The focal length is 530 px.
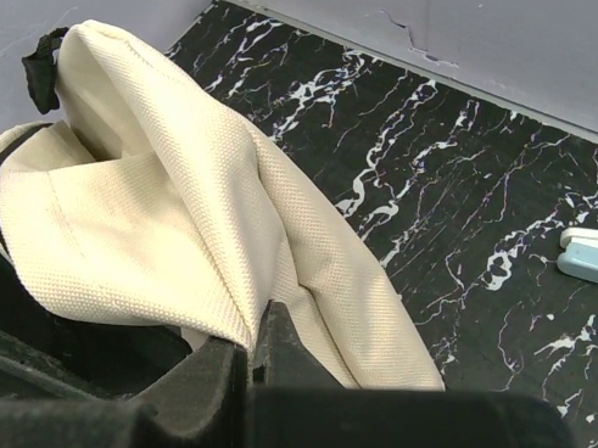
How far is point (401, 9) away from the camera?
642 mm

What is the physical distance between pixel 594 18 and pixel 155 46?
1.918 ft

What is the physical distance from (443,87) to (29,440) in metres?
0.663

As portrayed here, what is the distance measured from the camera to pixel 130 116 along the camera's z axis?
0.500 ft

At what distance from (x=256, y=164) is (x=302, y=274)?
37 millimetres

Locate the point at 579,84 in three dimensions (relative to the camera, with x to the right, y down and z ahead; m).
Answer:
(0.287, -0.143, 0.554)

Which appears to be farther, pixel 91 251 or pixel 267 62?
pixel 267 62

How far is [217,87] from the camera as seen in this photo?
73.0 cm

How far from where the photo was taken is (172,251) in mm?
131

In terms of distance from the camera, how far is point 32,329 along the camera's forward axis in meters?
0.169

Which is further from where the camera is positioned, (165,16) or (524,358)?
(165,16)

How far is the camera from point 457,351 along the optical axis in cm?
48.1

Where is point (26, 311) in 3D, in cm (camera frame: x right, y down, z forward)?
(-8.9, 2.8, 16.8)

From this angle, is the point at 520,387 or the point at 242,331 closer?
the point at 242,331

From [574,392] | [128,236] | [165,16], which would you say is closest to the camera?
[128,236]

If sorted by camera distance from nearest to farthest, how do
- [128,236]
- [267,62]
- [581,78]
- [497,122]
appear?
[128,236] < [581,78] < [497,122] < [267,62]

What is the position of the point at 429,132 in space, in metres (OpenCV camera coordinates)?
(0.148, -0.104, 0.614)

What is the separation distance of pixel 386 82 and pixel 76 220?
58.1 cm

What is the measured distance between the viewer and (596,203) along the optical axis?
52.4 centimetres

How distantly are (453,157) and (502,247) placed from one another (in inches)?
4.75

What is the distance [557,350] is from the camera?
462 mm

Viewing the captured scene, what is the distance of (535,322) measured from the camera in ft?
1.571

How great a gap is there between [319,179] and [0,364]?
1.639ft
